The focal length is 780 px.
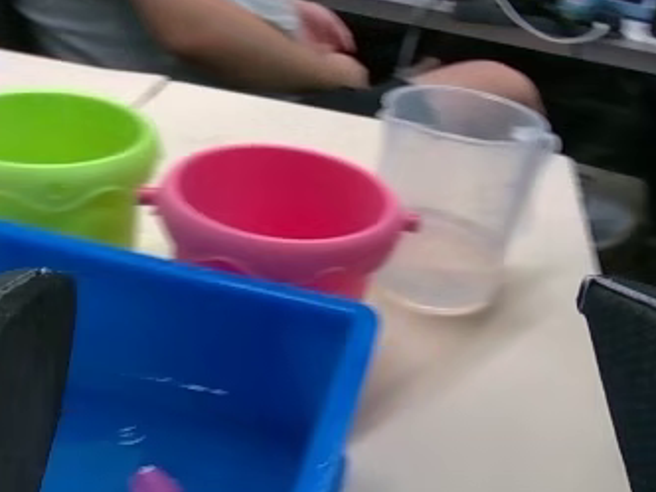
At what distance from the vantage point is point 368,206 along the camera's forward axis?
1.350 ft

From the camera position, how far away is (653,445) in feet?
0.27

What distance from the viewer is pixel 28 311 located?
7.8cm

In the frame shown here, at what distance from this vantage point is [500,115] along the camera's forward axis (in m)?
0.48

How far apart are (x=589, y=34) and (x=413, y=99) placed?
0.94 meters

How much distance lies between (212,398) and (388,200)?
132 mm

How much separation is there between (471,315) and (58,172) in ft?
0.85

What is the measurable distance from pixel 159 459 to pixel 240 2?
0.88 meters

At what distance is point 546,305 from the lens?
1.662ft

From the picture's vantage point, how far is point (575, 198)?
2.158 feet

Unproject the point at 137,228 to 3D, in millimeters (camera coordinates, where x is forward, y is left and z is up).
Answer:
(415, 102, 10)

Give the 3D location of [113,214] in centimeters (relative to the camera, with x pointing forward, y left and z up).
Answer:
(38.5, 10.7, 1.6)

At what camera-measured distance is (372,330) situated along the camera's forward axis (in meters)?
0.30

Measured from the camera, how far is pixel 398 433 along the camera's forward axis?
14.99 inches

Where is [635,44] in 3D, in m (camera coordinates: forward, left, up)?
(1.300, -0.506, 0.334)

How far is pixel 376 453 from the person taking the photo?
1.198ft
